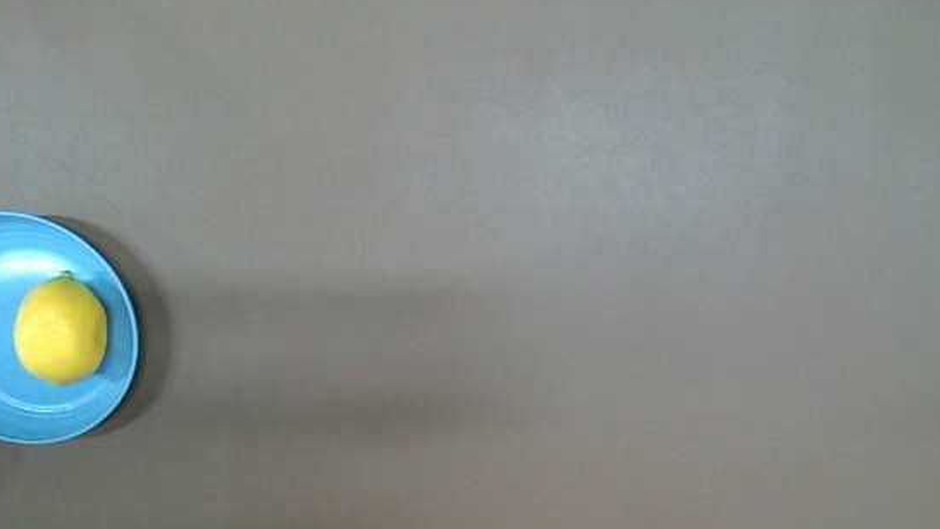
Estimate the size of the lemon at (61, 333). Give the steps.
Actual size ≈ 8.0 cm
Opposite edges: (38, 287), (83, 378)
Apparent size = sqrt((83 - 38)^2 + (378 - 287)^2) = 102 px
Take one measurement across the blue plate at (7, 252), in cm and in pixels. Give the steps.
Actual size ≈ 19.2 cm
Opposite edges: (47, 221), (47, 441)
Apparent size = 441 - 221 = 220 px
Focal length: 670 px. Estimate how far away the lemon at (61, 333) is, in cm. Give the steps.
Depth = focal length * actual size / apparent size = 670 * 8.0 / 102 = 52.5 cm
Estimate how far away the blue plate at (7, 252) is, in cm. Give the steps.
Depth = focal length * actual size / apparent size = 670 * 19.2 / 220 = 58.5 cm
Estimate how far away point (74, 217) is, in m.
0.566
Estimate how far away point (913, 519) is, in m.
0.626
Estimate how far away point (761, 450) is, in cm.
61.1
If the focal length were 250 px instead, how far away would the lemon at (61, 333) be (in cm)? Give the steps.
Depth = focal length * actual size / apparent size = 250 * 8.0 / 102 = 19.6 cm
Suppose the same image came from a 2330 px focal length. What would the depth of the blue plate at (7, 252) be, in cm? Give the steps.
Depth = focal length * actual size / apparent size = 2330 * 19.2 / 220 = 203.3 cm
